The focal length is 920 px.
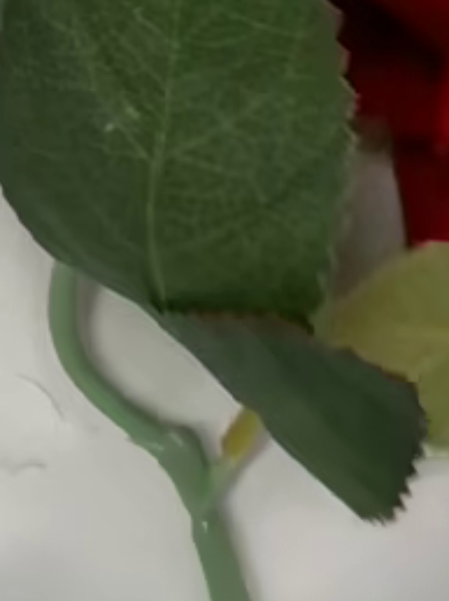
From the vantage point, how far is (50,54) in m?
0.091

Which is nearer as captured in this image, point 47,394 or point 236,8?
point 236,8

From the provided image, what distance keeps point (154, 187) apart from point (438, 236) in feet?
0.159

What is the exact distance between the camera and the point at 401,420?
83 mm

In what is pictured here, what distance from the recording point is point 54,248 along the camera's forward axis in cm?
10.8

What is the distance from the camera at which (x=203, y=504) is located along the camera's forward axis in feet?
0.485

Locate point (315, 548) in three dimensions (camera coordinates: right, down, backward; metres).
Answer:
(0.014, 0.039, -0.152)

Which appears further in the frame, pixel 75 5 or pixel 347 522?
pixel 347 522

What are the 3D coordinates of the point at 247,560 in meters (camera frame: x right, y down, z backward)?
(0.003, 0.041, -0.150)

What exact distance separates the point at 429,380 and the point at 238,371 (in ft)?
0.190

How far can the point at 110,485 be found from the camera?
0.479 ft

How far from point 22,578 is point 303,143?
9.3 centimetres

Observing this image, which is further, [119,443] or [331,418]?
[119,443]

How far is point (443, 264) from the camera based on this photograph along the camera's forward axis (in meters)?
0.133

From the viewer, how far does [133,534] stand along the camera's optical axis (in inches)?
5.78

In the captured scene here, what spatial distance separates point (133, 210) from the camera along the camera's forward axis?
3.66 inches

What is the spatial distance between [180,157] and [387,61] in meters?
0.056

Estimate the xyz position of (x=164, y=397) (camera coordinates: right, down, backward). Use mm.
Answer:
(-10, 15, -147)

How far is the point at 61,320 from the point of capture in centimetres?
14.2
